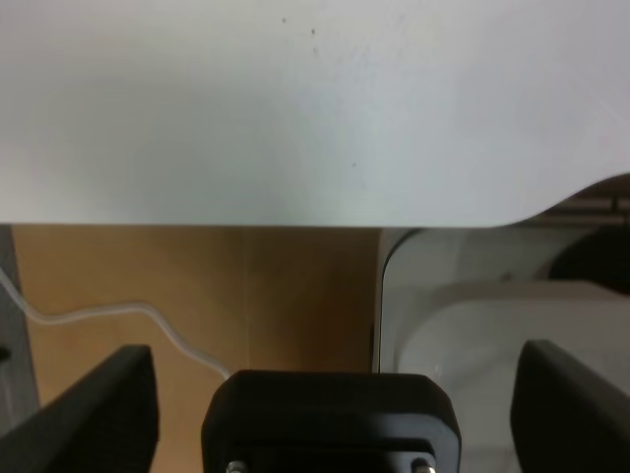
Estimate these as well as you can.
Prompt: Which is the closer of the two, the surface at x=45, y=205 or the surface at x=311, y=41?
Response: the surface at x=311, y=41

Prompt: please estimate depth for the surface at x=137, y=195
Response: 222 millimeters

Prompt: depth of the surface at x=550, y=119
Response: 195 millimeters

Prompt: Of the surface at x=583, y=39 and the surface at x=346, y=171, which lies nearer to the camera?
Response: the surface at x=583, y=39

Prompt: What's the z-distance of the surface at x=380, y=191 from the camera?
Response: 214 millimeters

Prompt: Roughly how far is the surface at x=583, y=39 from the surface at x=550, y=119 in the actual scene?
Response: 26 millimeters

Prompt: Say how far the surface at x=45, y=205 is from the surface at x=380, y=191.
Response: 127 millimeters

